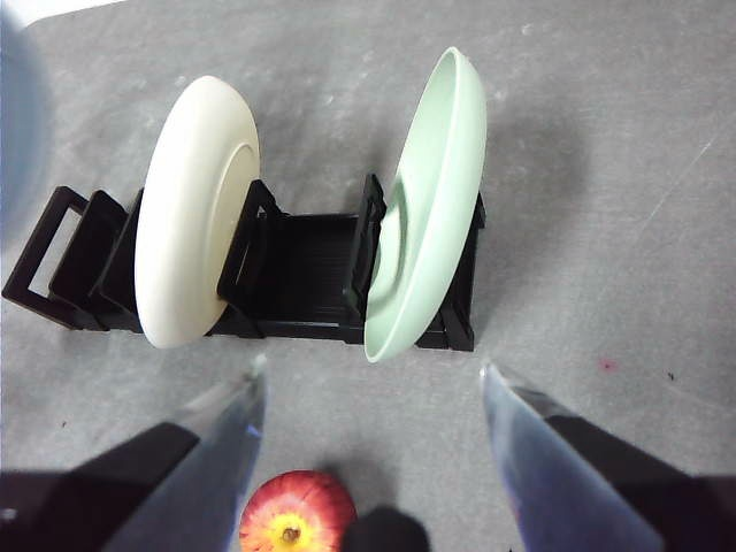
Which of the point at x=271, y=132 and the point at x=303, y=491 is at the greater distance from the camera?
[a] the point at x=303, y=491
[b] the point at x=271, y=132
[b] the point at x=271, y=132
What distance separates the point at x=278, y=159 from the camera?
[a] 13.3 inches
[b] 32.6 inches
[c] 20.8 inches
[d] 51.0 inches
[c] 20.8 inches
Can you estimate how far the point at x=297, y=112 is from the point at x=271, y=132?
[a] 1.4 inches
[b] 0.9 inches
[a] 1.4 inches
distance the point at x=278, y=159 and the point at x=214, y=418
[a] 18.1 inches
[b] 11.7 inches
[a] 18.1 inches
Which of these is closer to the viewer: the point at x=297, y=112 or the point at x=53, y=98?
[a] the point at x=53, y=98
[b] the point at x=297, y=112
[b] the point at x=297, y=112
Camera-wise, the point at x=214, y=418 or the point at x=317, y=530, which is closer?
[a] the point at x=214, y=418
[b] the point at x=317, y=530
[a] the point at x=214, y=418
